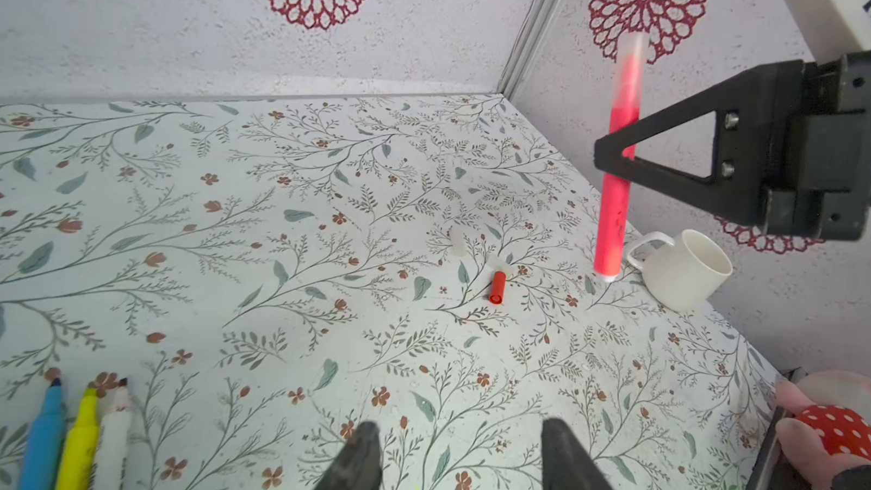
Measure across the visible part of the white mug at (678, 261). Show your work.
Physical span ≈ 11.5 cm
Edges: (646, 287), (708, 238)
Span in pixels = √((708 − 646)² + (287 − 238)²) = 79 px
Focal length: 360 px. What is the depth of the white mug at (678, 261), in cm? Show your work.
Depth = focal length × physical span / span in pixels = 360 × 11.5 / 79 = 52.4 cm
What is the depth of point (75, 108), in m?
0.401
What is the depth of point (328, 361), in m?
0.329
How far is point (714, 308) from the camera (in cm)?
65.6
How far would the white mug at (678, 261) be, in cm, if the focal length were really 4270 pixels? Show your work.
Depth = focal length × physical span / span in pixels = 4270 × 11.5 / 79 = 621.6 cm
